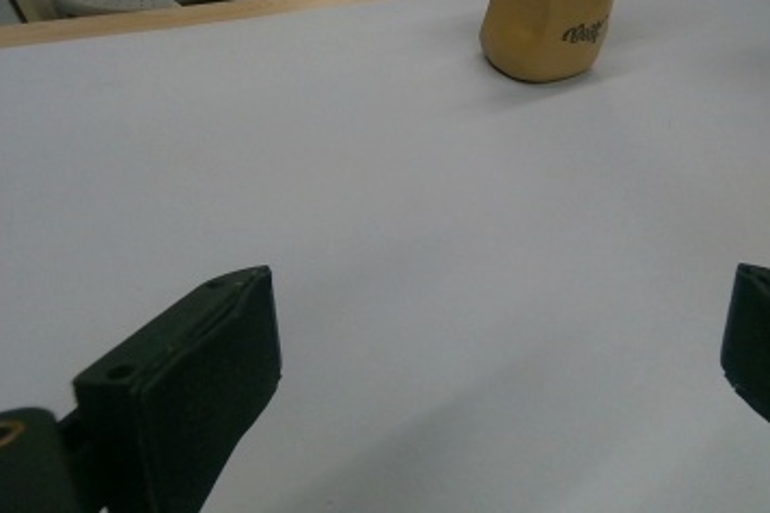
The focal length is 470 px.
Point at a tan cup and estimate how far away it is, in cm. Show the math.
Position in the image: (544, 31)
Endpoints: (482, 38), (602, 38)
Apparent span = 602 - 482 = 120 px
Actual span ~ 7.9 cm
Distance from the camera = focal length * actual span / apparent span = 470 * 7.9 / 120 = 30.9 cm
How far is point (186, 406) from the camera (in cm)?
6.3
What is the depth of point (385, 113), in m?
0.271
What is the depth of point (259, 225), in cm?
20.0
